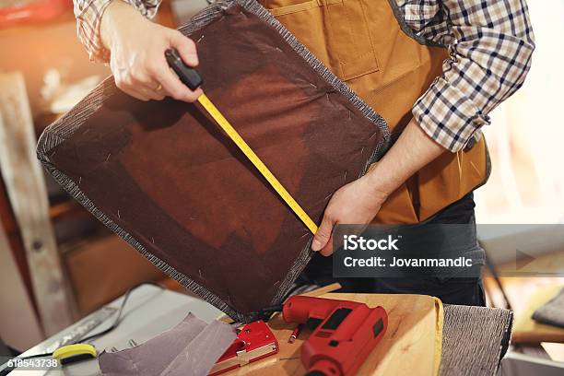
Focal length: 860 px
> What would a ruler say the tape measure is, lengthwise?
~0.38 m
> Depth estimate for the tape measure, please.
~1.41 m
